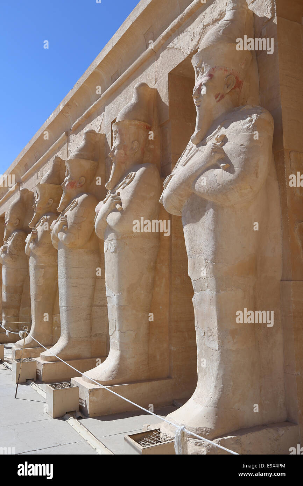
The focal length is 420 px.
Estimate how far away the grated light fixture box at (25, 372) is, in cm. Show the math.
Endpoints: (24, 358), (24, 383)
Actual size ≈ 31.4 cm
Apparent size = 383 - 358 = 25 px
Depth = focal length · actual size / apparent size = 420 · 31.4 / 25 = 527.5 cm
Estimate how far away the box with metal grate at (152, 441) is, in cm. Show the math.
Endpoints: (124, 441), (174, 441)
Actual size ≈ 29.1 cm
Apparent size = 174 - 124 = 50 px
Depth = focal length · actual size / apparent size = 420 · 29.1 / 50 = 244.4 cm
